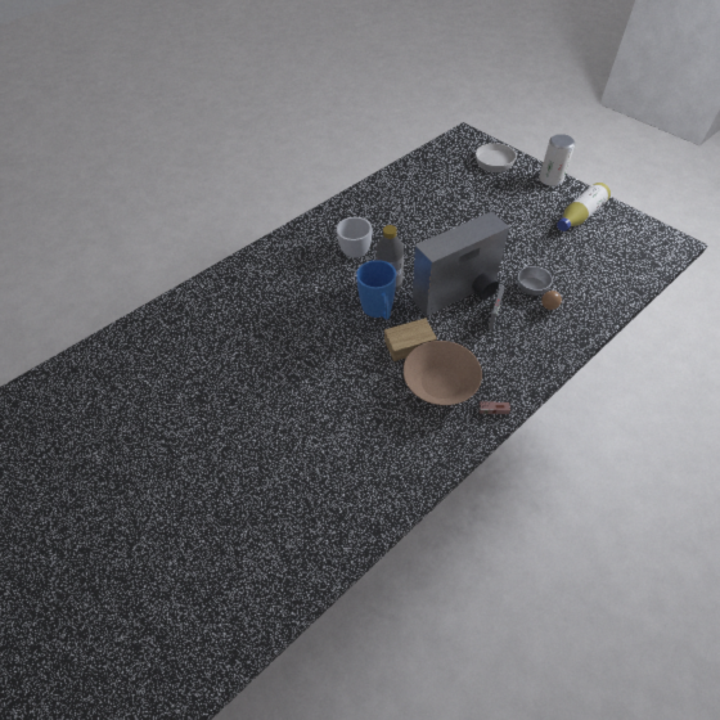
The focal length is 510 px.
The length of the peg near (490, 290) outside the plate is 3.4 cm.
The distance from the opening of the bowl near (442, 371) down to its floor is 4.0 cm.
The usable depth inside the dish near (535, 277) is 2.7 cm.
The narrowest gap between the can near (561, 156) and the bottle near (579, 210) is 8.2 cm.
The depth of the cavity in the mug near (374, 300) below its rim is 10.2 cm.
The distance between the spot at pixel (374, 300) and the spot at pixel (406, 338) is 11.4 cm.
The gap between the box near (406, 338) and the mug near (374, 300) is 2.6 cm.
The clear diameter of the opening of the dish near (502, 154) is 11.2 cm.
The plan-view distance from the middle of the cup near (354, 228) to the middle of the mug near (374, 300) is 20.5 cm.
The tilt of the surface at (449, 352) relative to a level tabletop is 47 deg.
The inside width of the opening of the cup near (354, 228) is 7.9 cm.
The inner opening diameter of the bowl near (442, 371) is 15.5 cm.
